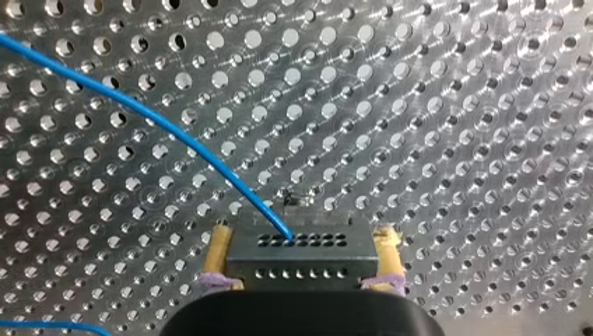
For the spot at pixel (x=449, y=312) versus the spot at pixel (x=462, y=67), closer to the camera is the spot at pixel (x=462, y=67).
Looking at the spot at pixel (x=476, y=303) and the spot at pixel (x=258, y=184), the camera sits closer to the spot at pixel (x=258, y=184).
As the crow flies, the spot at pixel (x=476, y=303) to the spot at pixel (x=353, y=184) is 13.6 centimeters.
